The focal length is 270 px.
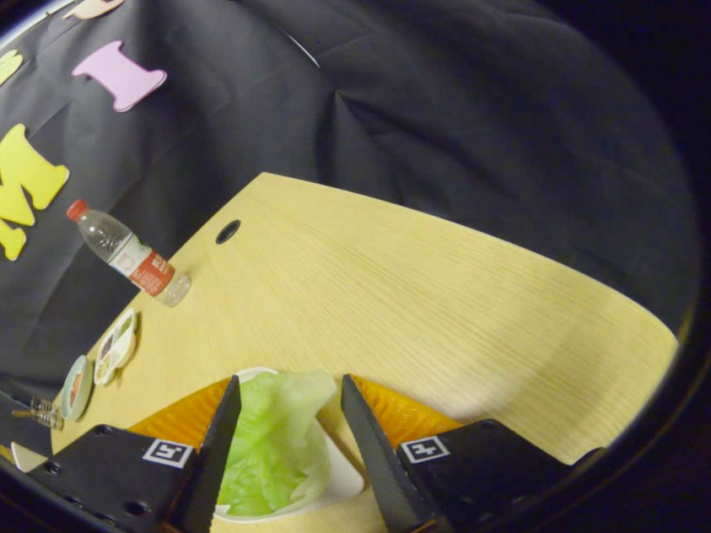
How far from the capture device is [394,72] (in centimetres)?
48.8

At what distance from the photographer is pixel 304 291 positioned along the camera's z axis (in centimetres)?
23.2

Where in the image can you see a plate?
[77, 387]

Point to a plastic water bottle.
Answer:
(128, 252)

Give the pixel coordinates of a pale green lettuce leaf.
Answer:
[275,444]

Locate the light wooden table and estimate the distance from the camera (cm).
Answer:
[408, 305], 17.4 cm

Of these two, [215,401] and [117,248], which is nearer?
[215,401]

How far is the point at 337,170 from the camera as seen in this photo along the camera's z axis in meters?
0.832

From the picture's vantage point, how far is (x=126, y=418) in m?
0.198

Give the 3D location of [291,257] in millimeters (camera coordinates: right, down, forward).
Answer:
(-67, -11, 280)

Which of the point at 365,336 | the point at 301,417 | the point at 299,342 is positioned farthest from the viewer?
the point at 299,342

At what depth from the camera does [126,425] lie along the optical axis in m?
0.189

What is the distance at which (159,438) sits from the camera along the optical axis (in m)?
0.057

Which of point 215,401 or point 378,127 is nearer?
point 215,401

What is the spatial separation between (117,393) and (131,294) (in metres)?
0.450

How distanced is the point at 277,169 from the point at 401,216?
0.605m

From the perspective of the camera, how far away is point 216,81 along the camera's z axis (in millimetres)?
495

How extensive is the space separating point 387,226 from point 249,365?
181 millimetres

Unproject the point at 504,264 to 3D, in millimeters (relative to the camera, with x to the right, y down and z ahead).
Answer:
(98, -1, 157)

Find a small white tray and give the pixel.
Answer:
(343, 479)

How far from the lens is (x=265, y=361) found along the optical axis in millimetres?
193

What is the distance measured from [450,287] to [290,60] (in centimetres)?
86.1
